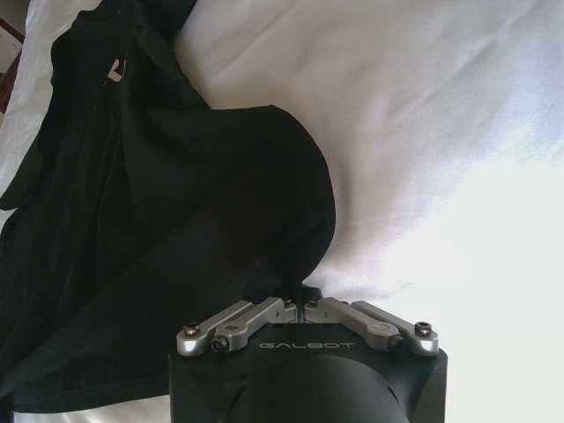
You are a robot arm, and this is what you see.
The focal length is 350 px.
[request] In this picture, how far from the camera is the point at (298, 75)?
(1) 34.1 centimetres (2) 24.3 centimetres (3) 17.3 centimetres
[reply] (2)
[request] In this picture, how far from the camera is the point at (320, 148)?
(1) 22.0 centimetres (2) 15.5 centimetres
[reply] (1)
[request] In this picture, how far from the camera is the point at (380, 327)?
(1) 5.8 centimetres (2) 27.5 centimetres (3) 12.6 centimetres
[reply] (3)
